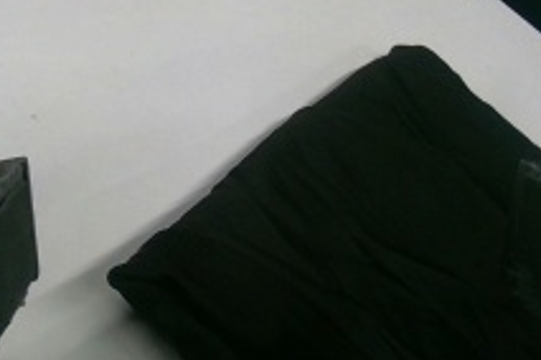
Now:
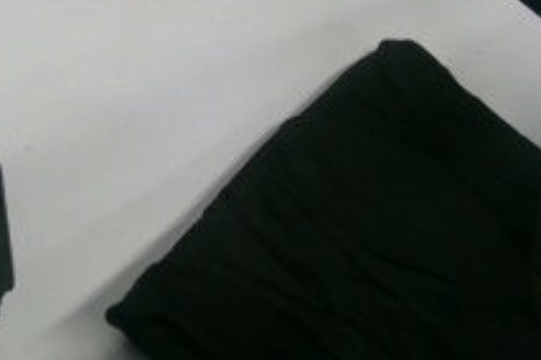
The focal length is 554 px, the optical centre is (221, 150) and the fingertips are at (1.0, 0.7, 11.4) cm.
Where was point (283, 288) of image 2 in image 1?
[293, 267]
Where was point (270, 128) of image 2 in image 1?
[282, 115]
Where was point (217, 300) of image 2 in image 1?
[225, 271]
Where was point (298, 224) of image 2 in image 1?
[309, 207]
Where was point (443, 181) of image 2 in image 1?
[456, 181]
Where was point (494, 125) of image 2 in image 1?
[502, 128]
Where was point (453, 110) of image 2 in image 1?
[463, 112]
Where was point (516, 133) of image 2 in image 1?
[522, 136]
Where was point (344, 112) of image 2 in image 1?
[356, 108]
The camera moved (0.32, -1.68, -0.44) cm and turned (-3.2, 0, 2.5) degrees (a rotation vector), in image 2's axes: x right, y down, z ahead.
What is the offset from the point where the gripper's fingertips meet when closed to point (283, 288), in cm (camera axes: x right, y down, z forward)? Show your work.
In image 1: (293, 267)
Lens distortion: small
Without the rotation = (293, 267) rotated by (3.2, 0, -2.5) degrees = (297, 232)
Shift in y = 232 - 288 = -56 px
Pixels from centre = 232 - 150 = 82 px
Depth = (focal length × move down - pixels from centre × move ahead) / shift = (554 × (-1.68) - 82 × (-0.44)) / (-56) = (-930.72 - (-36.08)) / (-56) = -894.64 / (-56) = 16.0 cm
Right of the camera = (x - centre x) × depth / focal length = (283 - 221) × 16.0 / 554 = 1.8 cm
Down from the camera = (y - centre y) × depth / focal length = (288 - 150) × 16.0 / 554 = 4.0 cm
From the fingertips = (right, down, depth) - fingertips = (1.8, 4.0, 16.0) - (1.0, 0.7, 11.4) = (0.8, 3.3, 4.6) cm
Would closing now pinch that exact spot? no
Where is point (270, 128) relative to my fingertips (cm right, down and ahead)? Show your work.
In image 1: (282, 115)
Lens distortion: small
Without the rotation = (282, 115) rotated by (3.2, 0, -2.5) degrees = (280, 81)
Shift in y = 81 - 128 = -47 px
Pixels from centre = 81 - 150 = -69 px
Depth = (focal length × move down - pixels from centre × move ahead) / shift = (554 × (-1.68) - (-69) × (-0.44)) / (-47) = (-930.72 - 30.36) / (-47) = -961.08 / (-47) = 20.4 cm
Right of the camera = (x - centre x) × depth / focal length = (270 - 221) × 20.4 / 554 = 1.8 cm
Down from the camera = (y - centre y) × depth / focal length = (128 - 150) × 20.4 / 554 = -0.8 cm
From the fingertips = (right, down, depth) - fingertips = (1.8, -0.8, 20.4) - (1.0, 0.7, 11.4) = (0.8, -1.5, 9.0) cm
Would closing now pinch that exact spot? no
